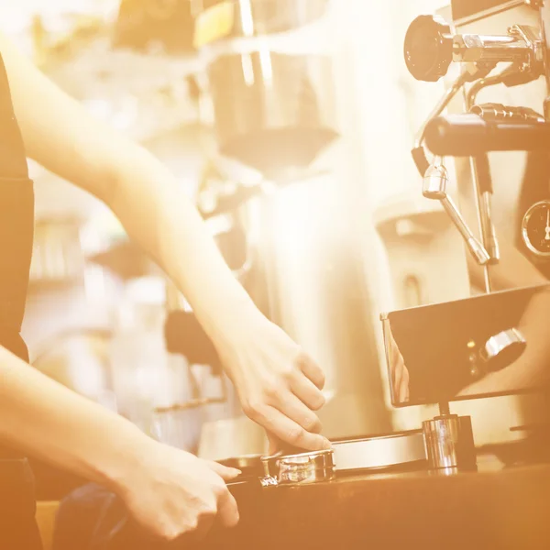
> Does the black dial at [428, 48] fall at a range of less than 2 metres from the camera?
Yep
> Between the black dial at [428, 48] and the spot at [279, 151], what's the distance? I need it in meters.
Approximately 0.31 metres
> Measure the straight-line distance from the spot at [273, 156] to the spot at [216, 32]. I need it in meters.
Approximately 0.17 metres
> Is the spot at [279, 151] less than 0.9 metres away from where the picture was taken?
Nope
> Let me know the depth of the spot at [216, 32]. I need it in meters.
Approximately 1.48 metres
